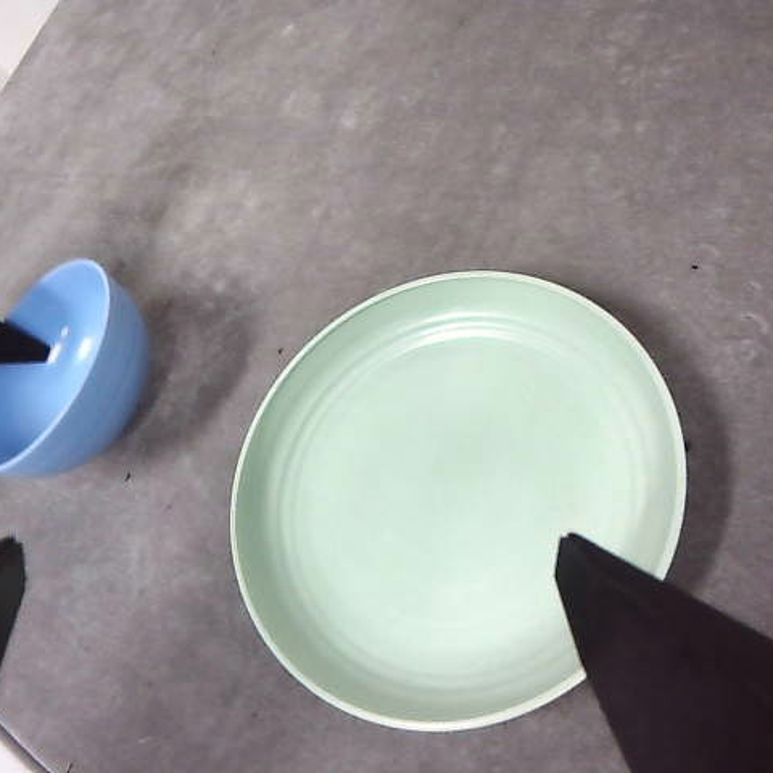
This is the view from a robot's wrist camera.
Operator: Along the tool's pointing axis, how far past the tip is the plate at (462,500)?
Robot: Roughly 17.5 cm.
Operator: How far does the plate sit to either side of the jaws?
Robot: Right: 7.5 cm.
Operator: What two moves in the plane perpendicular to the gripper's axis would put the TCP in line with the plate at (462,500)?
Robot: Right: 7.5 cm / down: 9.1 cm.
